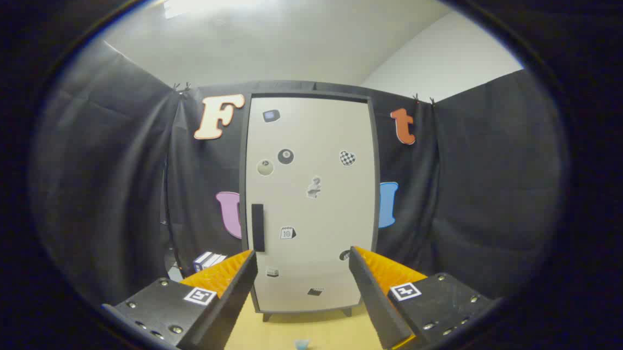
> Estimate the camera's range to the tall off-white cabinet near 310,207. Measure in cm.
45.7 cm or so.
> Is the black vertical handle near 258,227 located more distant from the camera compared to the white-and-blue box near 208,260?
No
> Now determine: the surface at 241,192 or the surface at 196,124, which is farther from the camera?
That's the surface at 196,124.
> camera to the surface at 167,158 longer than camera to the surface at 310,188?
Yes
